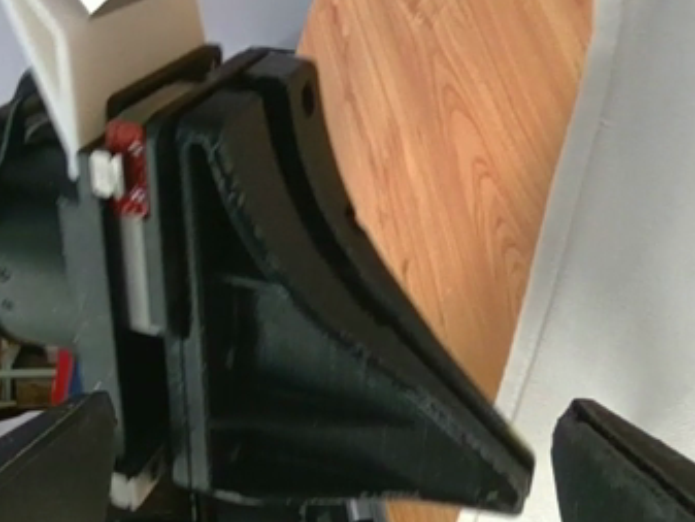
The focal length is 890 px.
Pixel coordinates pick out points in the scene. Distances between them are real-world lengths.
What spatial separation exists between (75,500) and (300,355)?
9.1 centimetres

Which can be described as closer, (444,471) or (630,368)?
(444,471)

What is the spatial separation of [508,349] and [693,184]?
11.1 centimetres

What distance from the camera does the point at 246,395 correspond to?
215 millimetres

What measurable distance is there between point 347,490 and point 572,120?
0.138m

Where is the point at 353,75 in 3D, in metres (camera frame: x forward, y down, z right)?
(0.481, -0.099, 0.003)

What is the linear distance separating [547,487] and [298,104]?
0.159m

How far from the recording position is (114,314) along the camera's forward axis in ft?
0.633

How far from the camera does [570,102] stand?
29.0 centimetres

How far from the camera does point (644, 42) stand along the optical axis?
250 millimetres

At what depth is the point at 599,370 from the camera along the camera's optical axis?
0.271m

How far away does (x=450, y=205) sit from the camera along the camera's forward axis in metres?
0.372

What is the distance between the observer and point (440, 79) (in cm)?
38.1

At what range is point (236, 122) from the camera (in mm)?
185

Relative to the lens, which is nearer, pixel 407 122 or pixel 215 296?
pixel 215 296

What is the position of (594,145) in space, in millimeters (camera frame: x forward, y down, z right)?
(272, -35, 75)

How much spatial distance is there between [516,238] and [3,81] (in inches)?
18.35

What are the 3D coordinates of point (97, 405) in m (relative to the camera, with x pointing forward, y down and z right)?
(0.139, 0.023, -0.039)

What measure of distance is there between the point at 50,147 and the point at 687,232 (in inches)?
6.45

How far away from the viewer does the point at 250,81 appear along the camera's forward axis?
0.204m

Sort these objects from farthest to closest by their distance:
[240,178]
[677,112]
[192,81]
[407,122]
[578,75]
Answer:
[407,122], [578,75], [677,112], [192,81], [240,178]

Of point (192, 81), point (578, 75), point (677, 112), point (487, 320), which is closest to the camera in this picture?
point (192, 81)

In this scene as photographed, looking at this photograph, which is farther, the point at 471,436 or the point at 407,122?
the point at 407,122
